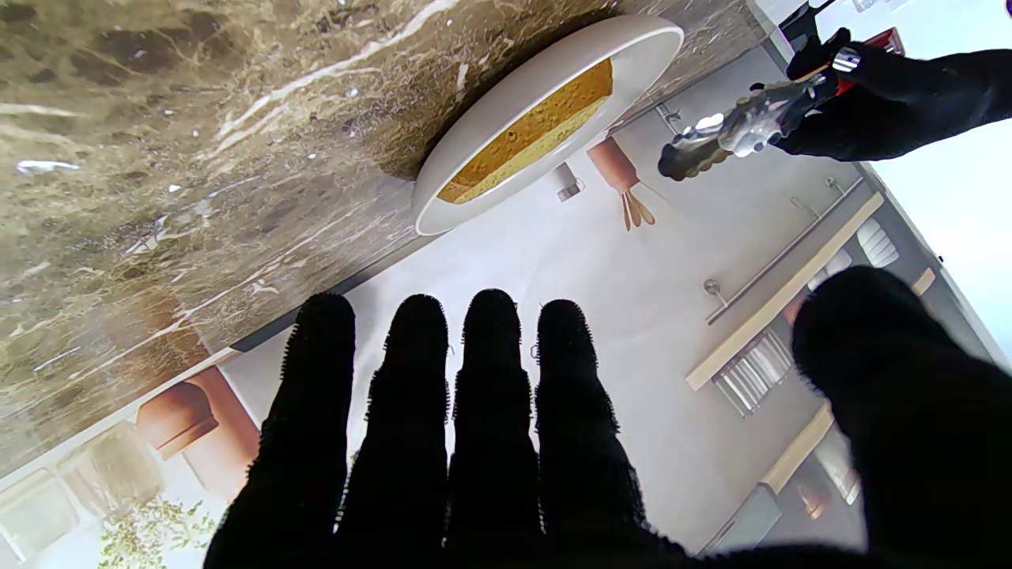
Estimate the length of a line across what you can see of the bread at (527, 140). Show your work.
Physical size ≈ 15.3 cm
Edge pixels: (450, 201), (611, 75)
Apparent size = √((611 − 450)² + (201 − 75)²) = 204 px
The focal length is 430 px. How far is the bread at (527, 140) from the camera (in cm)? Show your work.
Distance = focal length × physical size ÷ apparent size = 430 × 15.3 ÷ 204 = 32.2 cm
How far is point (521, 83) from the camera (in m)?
0.250
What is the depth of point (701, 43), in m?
0.519
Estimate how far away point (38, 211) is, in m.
0.150
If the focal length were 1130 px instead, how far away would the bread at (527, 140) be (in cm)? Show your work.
Distance = focal length × physical size ÷ apparent size = 1130 × 15.3 ÷ 204 = 84.8 cm
